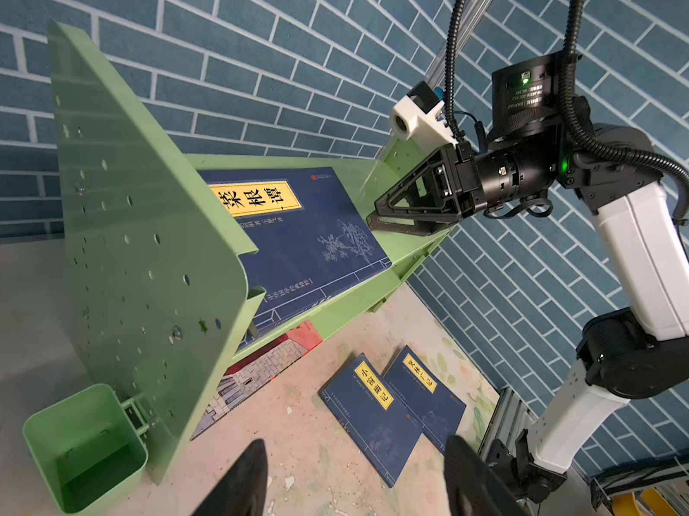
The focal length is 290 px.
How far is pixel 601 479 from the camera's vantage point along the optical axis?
2.239ft

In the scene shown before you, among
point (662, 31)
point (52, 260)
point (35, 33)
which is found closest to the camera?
point (35, 33)

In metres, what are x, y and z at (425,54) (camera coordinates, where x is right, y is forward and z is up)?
(0.200, 0.742, 0.461)

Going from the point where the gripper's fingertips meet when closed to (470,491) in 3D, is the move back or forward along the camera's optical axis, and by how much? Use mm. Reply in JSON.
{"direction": "back", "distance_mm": 20}

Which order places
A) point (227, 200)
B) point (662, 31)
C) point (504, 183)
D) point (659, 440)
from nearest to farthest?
point (227, 200)
point (504, 183)
point (662, 31)
point (659, 440)

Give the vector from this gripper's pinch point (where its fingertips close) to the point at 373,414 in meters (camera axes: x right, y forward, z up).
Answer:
(0.051, 0.426, -0.214)

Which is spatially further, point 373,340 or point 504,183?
point 373,340

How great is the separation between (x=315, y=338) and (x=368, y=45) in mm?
556

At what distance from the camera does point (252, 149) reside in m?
0.614

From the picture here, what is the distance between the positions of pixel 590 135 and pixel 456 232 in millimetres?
597

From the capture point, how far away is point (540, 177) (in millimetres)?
284

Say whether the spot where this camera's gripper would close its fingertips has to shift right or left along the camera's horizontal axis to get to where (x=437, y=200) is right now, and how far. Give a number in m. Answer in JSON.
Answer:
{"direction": "right", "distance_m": 0.083}

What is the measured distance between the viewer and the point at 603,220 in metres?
0.272

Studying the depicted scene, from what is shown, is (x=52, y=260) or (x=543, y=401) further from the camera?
(x=543, y=401)

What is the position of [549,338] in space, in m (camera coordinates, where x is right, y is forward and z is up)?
(0.536, 0.723, -0.199)

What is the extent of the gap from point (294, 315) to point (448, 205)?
0.164m

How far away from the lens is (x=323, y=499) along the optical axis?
0.396 m

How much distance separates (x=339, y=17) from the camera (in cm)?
54.0

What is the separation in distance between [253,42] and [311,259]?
40.7 cm

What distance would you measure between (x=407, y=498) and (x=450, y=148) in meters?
0.507

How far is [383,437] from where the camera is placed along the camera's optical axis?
497 millimetres

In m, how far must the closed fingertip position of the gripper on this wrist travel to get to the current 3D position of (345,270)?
0.176

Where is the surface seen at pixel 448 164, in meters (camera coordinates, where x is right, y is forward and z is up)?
(0.092, 0.257, 0.075)

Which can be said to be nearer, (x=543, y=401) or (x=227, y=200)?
(x=227, y=200)

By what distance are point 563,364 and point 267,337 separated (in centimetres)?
82.5

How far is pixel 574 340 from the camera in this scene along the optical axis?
688mm

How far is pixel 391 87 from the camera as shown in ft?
2.450
